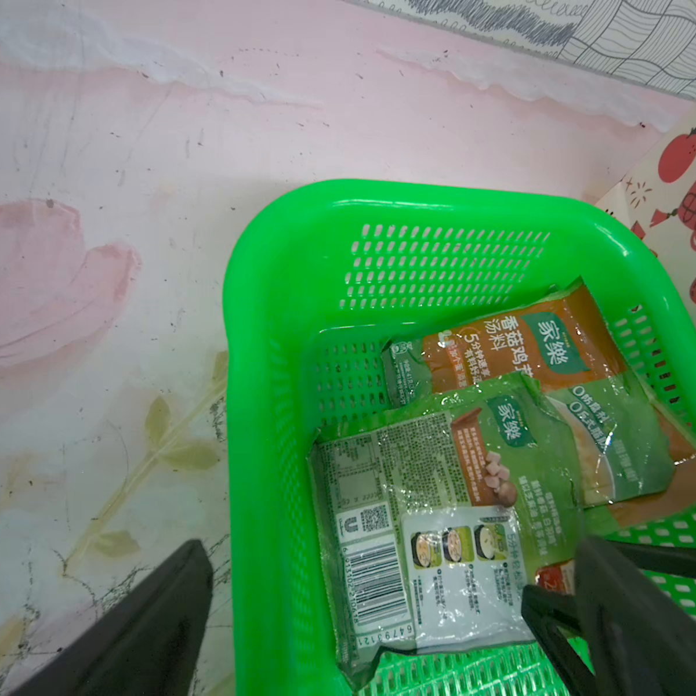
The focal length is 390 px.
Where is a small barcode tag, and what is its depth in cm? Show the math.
Position in the image: (374, 578)
Opposite edges: (347, 589), (402, 579)
Apparent span = √((402 − 347)² + (589 − 579)²) = 56 px
Actual span ≈ 2.9 cm
Depth = focal length × actual span ÷ apparent span = 390 × 2.9 ÷ 56 = 20.2 cm
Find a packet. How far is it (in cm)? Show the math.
Position in the image: (448, 479)
Opposite edges: (323, 561), (575, 491)
Apparent span = √((575 − 323)² + (561 − 491)²) = 262 px
Actual span ≈ 14.1 cm
Depth = focal length × actual span ÷ apparent span = 390 × 14.1 ÷ 262 = 21.0 cm
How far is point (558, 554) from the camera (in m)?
0.203
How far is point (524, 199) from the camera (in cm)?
23.7
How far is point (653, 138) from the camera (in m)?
0.509
